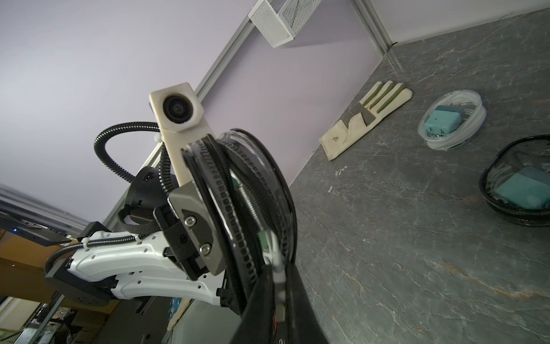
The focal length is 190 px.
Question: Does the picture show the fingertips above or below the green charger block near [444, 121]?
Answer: below

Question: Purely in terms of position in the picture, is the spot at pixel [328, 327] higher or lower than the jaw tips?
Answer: lower

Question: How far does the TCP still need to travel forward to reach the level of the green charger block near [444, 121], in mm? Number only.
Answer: 280

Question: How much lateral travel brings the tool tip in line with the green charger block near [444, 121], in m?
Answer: right 0.296

